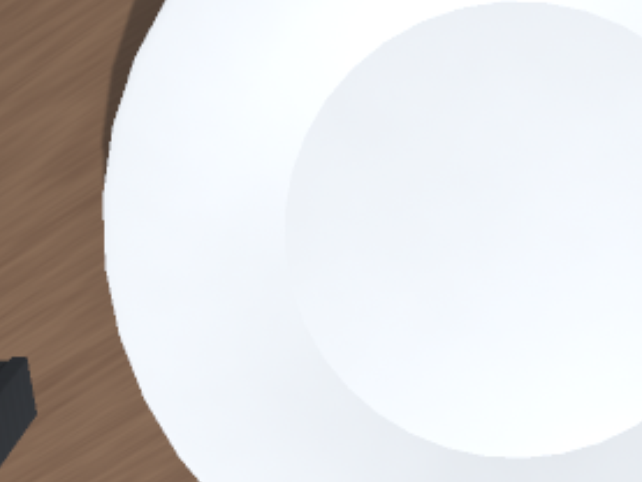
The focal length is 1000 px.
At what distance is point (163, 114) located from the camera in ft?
1.08

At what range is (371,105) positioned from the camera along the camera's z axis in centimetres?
33.1

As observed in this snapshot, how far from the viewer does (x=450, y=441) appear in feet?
1.14

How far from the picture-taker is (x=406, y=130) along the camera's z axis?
330 millimetres

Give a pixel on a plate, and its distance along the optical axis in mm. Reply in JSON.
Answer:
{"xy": [524, 216], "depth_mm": 328}

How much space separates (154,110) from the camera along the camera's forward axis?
329 mm

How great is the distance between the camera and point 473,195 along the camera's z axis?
330 mm

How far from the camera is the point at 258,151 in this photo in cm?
33.7

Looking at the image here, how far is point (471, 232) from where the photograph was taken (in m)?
0.33
